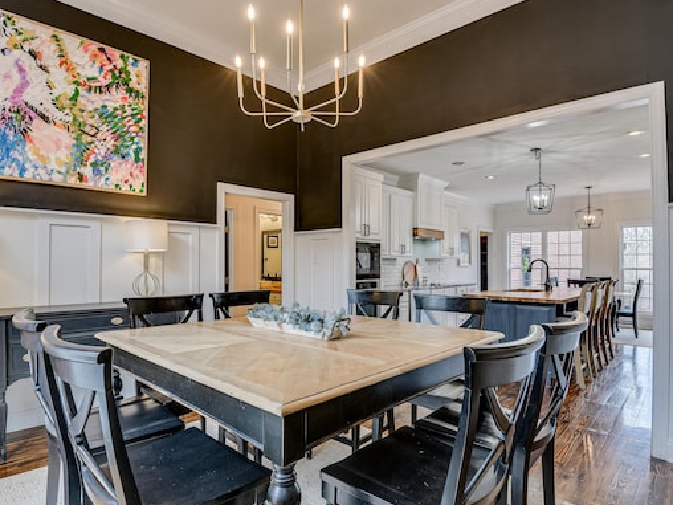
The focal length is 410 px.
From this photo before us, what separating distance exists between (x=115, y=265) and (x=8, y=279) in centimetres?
73

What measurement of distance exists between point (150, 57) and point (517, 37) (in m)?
3.09

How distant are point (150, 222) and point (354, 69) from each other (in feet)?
8.46

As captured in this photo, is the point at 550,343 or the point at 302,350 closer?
the point at 550,343

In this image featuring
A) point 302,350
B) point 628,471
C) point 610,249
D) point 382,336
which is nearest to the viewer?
point 302,350

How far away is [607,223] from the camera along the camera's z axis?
8868 mm

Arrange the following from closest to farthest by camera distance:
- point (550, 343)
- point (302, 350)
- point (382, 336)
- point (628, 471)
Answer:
point (550, 343) < point (302, 350) < point (382, 336) < point (628, 471)

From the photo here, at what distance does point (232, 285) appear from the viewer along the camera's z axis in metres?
5.98

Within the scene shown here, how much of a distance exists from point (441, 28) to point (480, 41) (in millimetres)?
402

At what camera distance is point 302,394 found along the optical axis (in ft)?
3.55

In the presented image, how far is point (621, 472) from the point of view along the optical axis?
247 centimetres

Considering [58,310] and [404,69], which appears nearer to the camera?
[58,310]

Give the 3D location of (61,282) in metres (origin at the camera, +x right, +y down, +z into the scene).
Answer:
(-2.12, 0.23, 3.06)

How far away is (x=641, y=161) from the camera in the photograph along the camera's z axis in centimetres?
616

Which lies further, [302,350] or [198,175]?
[198,175]

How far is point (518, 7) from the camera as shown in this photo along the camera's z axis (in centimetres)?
319

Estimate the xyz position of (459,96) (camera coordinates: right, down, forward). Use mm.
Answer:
(1032, -1325, 3513)

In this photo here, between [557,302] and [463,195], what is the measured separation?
16.0 feet

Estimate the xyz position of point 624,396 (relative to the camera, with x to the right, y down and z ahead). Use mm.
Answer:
(2658, 1337, 3878)

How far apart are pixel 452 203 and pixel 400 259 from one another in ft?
7.72

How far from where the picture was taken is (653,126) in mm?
2628

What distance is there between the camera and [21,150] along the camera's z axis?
2875mm

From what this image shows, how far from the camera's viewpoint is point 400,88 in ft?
12.9
